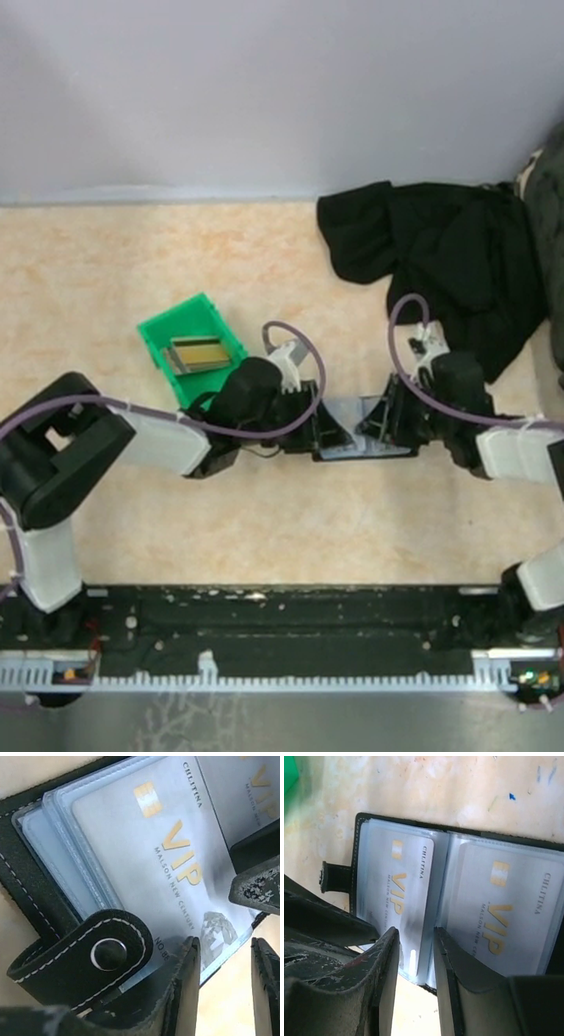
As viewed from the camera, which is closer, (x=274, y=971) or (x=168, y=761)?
(x=274, y=971)

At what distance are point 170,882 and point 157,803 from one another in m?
0.030

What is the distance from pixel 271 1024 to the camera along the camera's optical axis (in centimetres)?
7.8

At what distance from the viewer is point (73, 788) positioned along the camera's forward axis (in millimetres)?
121

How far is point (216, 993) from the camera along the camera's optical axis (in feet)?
0.582

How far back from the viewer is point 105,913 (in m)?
0.111

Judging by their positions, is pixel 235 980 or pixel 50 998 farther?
pixel 235 980

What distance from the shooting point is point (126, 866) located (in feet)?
0.431

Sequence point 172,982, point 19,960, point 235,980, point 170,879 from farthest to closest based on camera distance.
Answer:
point 235,980
point 170,879
point 19,960
point 172,982

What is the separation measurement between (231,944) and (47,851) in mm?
88

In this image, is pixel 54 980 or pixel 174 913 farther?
pixel 174 913

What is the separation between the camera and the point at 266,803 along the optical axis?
17.4 centimetres

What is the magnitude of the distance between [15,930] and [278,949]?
0.475ft

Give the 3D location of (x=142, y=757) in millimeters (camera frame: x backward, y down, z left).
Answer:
(-132, -49, -2)

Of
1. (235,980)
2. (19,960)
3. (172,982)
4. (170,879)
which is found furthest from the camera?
(235,980)

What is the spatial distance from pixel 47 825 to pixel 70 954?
0.040 m

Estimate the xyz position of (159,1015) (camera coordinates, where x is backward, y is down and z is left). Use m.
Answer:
(-0.075, 0.024, -0.004)

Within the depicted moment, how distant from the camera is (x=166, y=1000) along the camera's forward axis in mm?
85

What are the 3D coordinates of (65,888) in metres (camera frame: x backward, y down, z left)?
(-0.123, -0.002, 0.022)

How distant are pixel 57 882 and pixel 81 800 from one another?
27mm

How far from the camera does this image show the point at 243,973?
0.615 feet

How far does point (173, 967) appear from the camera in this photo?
0.109 meters
